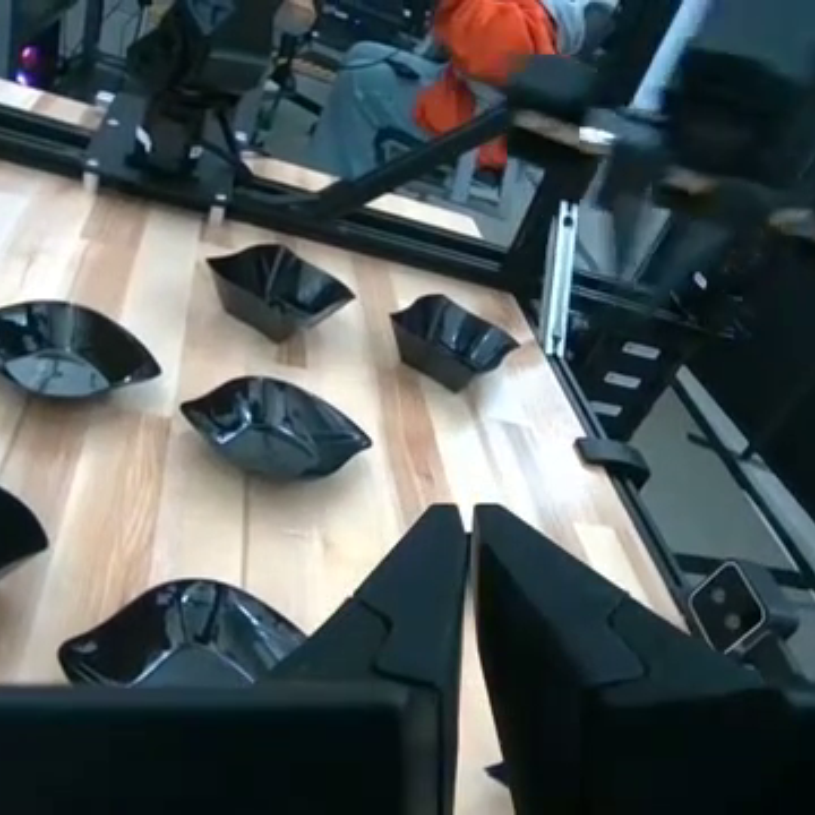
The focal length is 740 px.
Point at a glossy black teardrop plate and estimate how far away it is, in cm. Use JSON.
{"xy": [286, 438], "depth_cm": 42.3}
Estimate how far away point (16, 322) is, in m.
0.422
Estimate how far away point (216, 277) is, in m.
0.535
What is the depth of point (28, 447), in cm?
38.3
